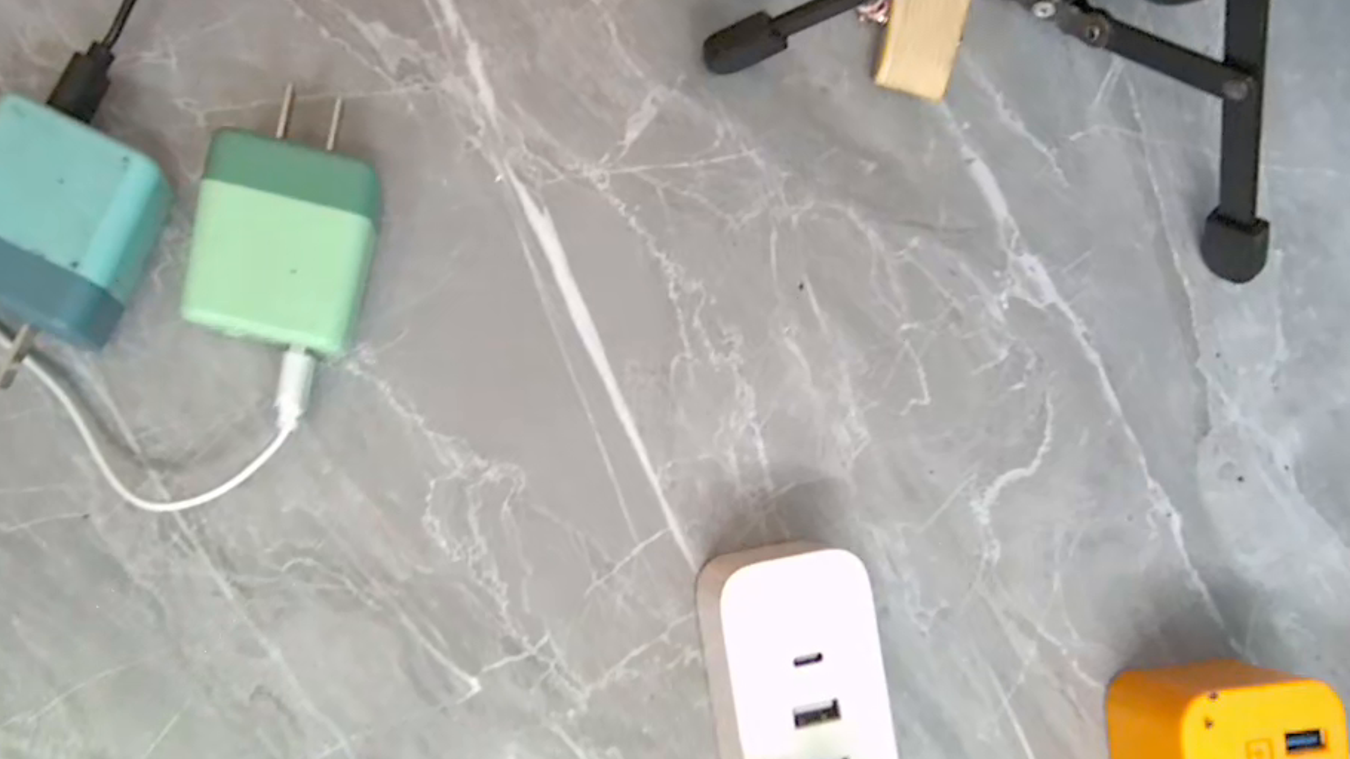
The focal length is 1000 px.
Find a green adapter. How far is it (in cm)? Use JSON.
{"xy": [287, 209], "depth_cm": 24.3}
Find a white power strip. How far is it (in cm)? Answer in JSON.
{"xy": [782, 598], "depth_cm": 25.3}
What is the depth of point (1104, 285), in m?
0.300
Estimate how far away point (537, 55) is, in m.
0.281
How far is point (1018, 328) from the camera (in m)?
0.296
